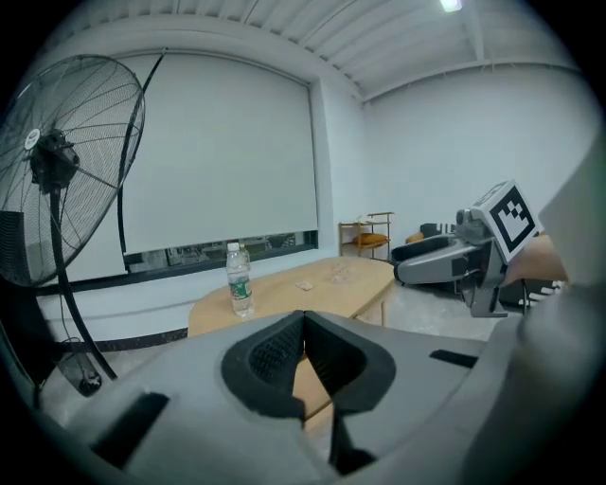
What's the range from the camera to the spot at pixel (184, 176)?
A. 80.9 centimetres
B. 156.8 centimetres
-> A
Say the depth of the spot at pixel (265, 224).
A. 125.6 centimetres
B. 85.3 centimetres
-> A
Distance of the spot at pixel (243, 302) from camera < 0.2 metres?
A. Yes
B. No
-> B
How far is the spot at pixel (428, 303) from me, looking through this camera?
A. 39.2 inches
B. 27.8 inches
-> A
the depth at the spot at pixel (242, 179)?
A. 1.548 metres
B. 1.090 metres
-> B
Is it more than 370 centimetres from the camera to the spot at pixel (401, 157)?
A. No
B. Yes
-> A
